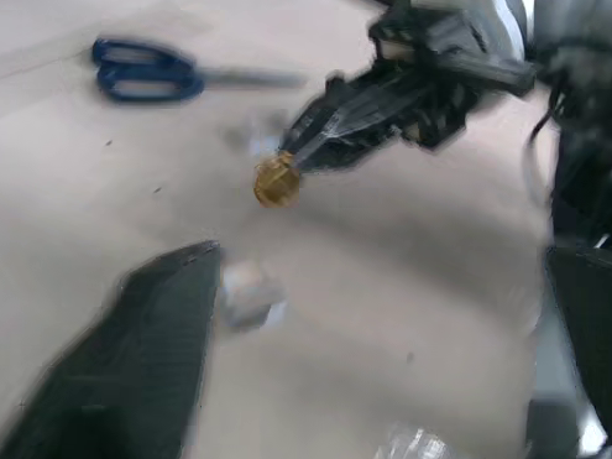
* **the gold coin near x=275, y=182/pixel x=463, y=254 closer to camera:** The gold coin near x=275, y=182
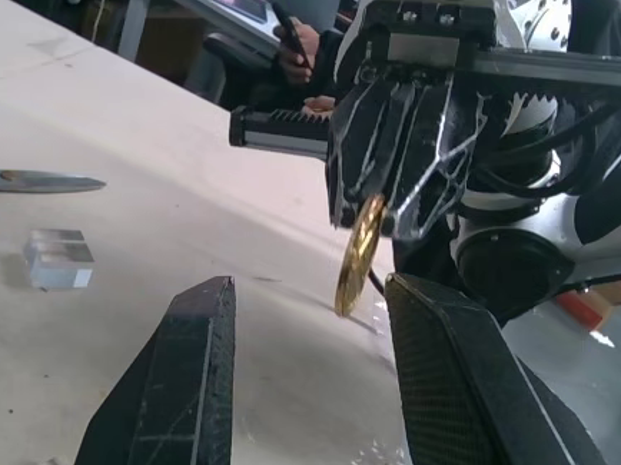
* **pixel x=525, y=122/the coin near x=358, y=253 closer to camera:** The coin near x=358, y=253
